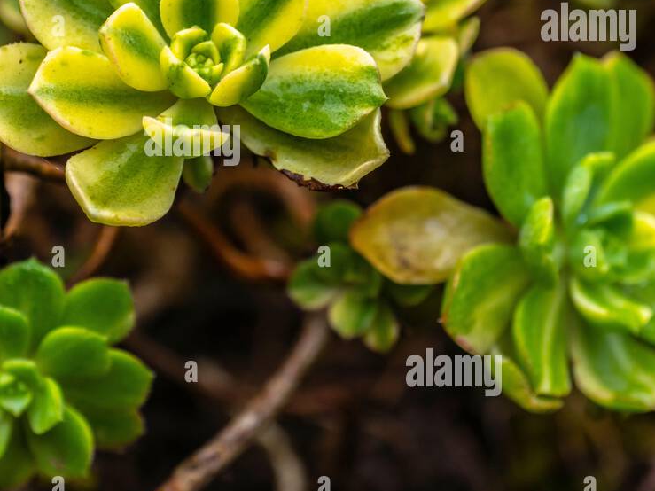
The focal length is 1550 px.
* **measured depth of the plant stem at column 235, row 431 (inches):** 12
